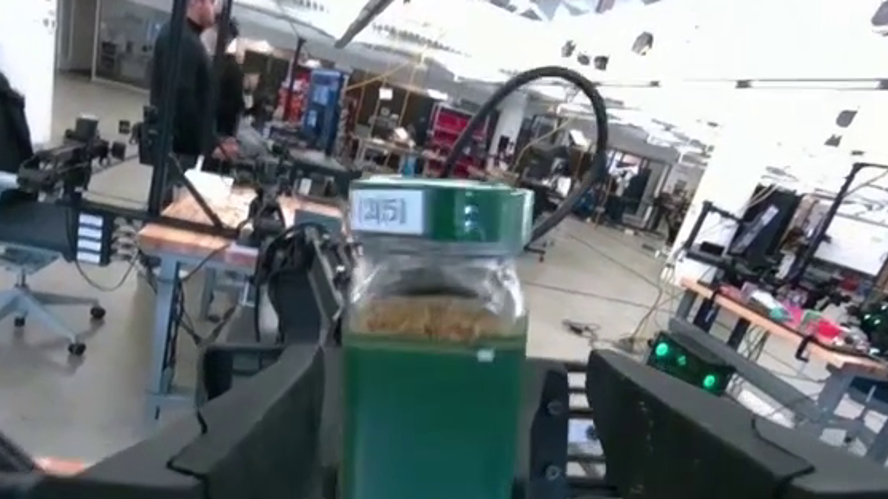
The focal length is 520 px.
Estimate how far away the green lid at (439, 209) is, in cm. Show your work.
Physical span ≈ 1.2 cm
Endpoints: (436, 241), (443, 181)
Span in pixels = √((443 - 436)² + (241 - 181)²) = 60 px
Distance from the camera = focal length × physical span / span in pixels = 520 × 1.2 / 60 = 10.4 cm
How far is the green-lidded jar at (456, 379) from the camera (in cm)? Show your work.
Physical span ≈ 3.6 cm
Endpoints: (345, 374), (520, 382)
Span in pixels = √((520 - 345)² + (382 - 374)²) = 175 px
Distance from the camera = focal length × physical span / span in pixels = 520 × 3.6 / 175 = 10.7 cm
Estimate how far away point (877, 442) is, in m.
2.910
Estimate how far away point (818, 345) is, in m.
2.713
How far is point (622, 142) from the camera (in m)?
5.717
